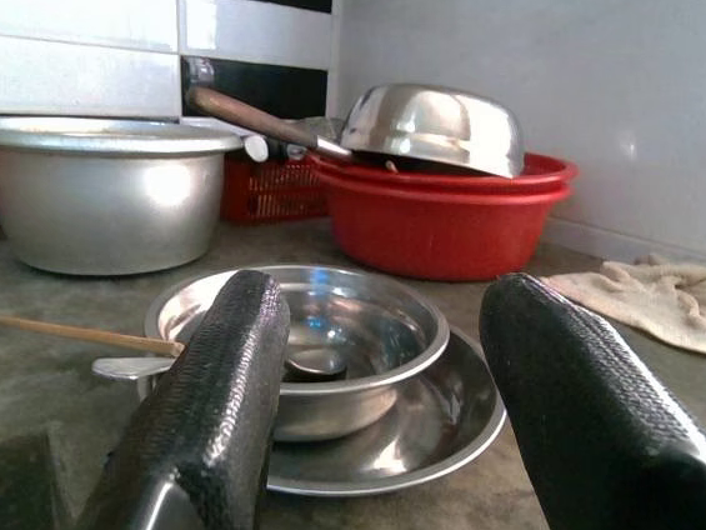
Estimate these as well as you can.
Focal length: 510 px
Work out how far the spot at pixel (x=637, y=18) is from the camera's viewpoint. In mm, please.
541 millimetres
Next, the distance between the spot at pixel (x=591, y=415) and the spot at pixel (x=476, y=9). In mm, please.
743 millimetres
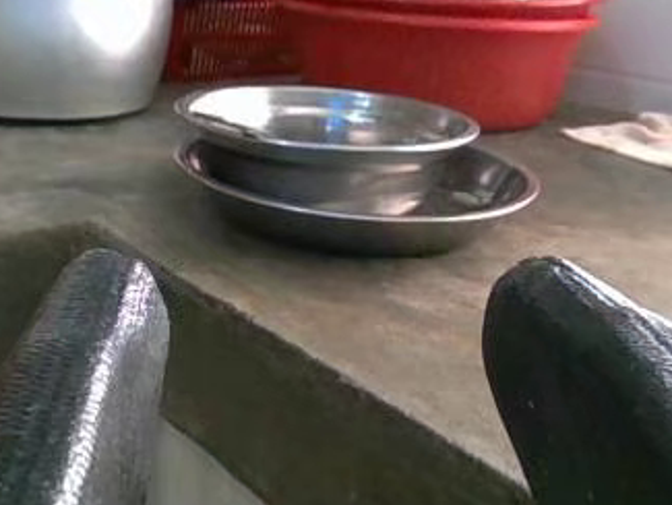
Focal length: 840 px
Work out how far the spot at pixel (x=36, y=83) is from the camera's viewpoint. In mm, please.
572 millimetres
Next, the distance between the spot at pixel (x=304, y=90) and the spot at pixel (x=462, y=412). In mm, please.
297 millimetres
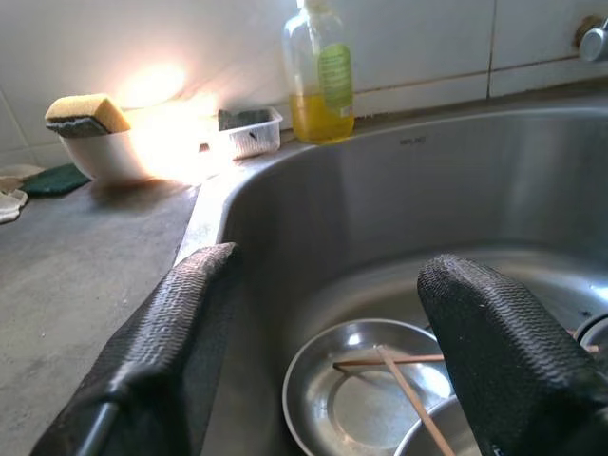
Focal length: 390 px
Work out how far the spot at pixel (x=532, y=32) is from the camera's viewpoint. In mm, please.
461 millimetres
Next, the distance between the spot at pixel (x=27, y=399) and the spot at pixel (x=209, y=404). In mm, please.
136 millimetres
